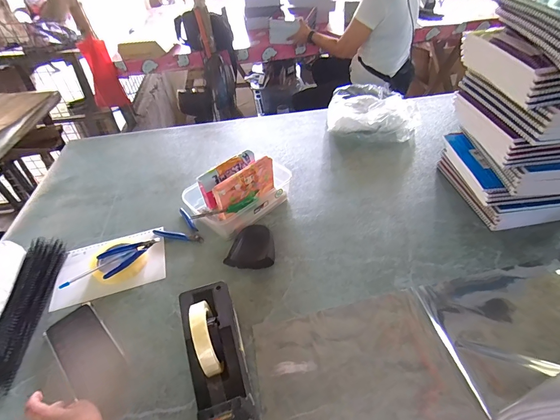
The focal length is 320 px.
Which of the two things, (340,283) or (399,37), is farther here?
(399,37)

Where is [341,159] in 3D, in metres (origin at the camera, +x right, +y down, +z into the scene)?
(0.180, -0.149, 0.916)

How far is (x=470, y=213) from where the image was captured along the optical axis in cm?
70.7

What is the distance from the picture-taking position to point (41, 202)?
0.890 meters

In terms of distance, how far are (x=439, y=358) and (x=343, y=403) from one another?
168 millimetres

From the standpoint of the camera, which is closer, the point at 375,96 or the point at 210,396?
the point at 210,396

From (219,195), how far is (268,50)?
5.012 ft

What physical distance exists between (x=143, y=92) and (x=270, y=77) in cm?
96.1

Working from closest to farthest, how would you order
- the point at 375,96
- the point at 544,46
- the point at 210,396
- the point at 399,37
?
the point at 210,396 < the point at 544,46 < the point at 375,96 < the point at 399,37

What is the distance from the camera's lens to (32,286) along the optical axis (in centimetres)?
64.4

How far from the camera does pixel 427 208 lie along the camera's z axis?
74.1 cm

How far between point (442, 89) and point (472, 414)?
2523 mm

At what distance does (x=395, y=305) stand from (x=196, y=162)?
2.252ft

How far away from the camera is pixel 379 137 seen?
95.1cm

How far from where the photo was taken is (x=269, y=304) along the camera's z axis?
0.586 metres

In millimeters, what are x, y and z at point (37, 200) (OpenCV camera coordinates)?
(-660, -25, 899)

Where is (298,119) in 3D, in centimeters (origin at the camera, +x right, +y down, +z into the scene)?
(6.6, -31.2, 108.9)

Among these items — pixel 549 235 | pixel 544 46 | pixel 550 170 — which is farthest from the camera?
pixel 549 235

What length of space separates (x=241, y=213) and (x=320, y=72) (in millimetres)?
1554

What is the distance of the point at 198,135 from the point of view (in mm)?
1081

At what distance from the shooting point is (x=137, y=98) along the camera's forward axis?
232.7cm

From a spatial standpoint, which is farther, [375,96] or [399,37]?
[399,37]

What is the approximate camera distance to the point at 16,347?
1.835ft
